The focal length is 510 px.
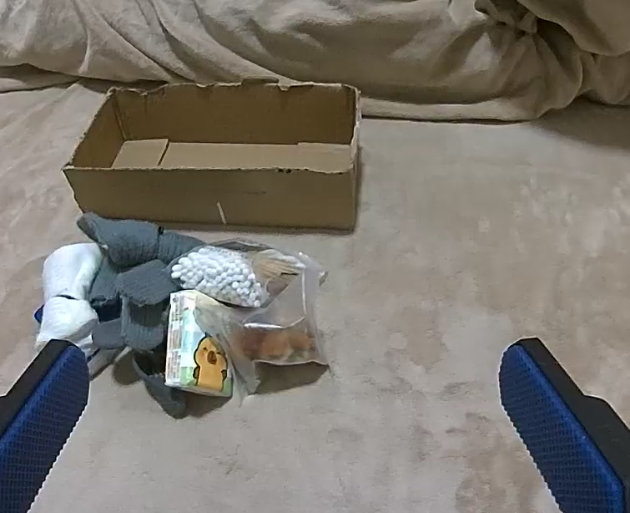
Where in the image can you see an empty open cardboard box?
(219,165)

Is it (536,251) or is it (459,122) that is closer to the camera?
(536,251)

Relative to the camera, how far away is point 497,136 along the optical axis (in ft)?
1.70

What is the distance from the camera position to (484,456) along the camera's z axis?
308 mm

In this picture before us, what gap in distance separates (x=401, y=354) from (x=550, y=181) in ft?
0.81

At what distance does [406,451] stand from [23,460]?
0.902ft

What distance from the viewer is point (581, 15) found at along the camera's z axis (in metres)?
0.46

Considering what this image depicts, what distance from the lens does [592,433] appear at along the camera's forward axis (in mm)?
80

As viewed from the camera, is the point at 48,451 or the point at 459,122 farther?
the point at 459,122

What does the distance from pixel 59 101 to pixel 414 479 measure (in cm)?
60.7

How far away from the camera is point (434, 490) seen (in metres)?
0.30

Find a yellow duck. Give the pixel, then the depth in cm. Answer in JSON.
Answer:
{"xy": [202, 349], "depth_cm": 32.1}

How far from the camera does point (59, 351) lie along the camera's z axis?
104 mm

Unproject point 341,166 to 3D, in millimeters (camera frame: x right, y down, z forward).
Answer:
(25, -84, 478)

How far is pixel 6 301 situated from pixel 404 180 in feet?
1.25

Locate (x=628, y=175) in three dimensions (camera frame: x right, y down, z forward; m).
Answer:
(0.334, -0.075, 0.468)

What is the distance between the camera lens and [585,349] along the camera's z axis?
0.35 metres

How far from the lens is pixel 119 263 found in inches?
14.11

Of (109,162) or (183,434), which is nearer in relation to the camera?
(183,434)
